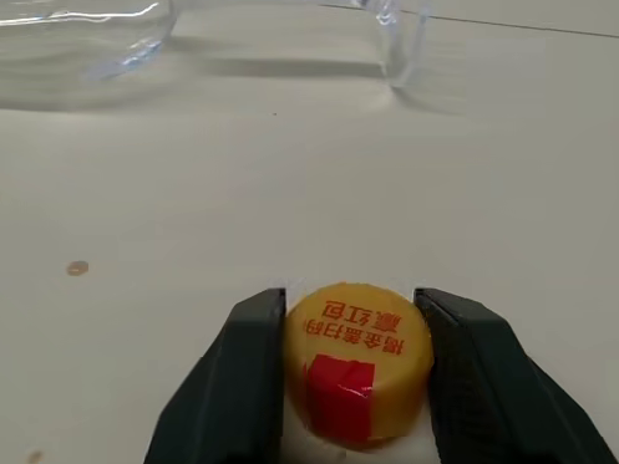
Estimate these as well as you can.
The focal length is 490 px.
### Find how much deeper pixel (400, 88) is than pixel (280, 341) in this image.
Around 100mm, I think.

### Looking at this photo, would you say pixel (481, 394) is nearer to the camera than pixel (59, 447)? Return a boolean.
true

### what's the real distance pixel (59, 447) to pixel (400, 88)
They're about 154mm apart.

### From the camera, how far is pixel (323, 444)?
Somewhere near 92mm.

### Estimate how far pixel (280, 341) lies from pixel (173, 428) in the physical scene.
Just about 25mm.

